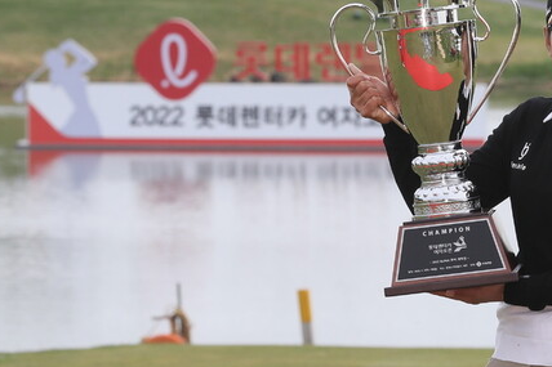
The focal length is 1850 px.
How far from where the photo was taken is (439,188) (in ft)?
12.5

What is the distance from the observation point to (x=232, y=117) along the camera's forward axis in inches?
1328

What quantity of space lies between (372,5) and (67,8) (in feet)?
196

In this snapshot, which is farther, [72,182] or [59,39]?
[59,39]

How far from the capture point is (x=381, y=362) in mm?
12209

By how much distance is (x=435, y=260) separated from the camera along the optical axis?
371 cm

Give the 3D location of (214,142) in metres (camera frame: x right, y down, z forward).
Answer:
(-1.10, -0.74, 33.52)

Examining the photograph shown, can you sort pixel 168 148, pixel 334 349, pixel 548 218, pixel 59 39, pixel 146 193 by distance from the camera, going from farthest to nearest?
pixel 59 39, pixel 168 148, pixel 146 193, pixel 334 349, pixel 548 218

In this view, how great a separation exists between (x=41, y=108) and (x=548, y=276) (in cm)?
3109

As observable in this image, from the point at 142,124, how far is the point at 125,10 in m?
29.5

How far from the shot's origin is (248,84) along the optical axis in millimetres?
33847

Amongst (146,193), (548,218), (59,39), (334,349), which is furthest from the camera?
(59,39)

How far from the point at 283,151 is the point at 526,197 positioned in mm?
30209

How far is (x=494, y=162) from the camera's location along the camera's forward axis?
3.85 metres

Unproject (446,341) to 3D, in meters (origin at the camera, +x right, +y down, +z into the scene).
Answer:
(1.48, 1.37, 15.96)

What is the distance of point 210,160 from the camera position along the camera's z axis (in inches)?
1292

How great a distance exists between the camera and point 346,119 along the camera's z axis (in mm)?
33575

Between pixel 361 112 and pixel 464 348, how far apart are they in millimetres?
9697

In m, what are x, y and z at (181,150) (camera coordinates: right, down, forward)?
(-1.70, -0.60, 33.49)

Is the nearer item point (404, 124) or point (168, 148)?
point (404, 124)

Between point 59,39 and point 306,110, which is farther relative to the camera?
point 59,39

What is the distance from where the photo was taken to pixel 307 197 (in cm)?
2786

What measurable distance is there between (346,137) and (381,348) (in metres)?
20.5
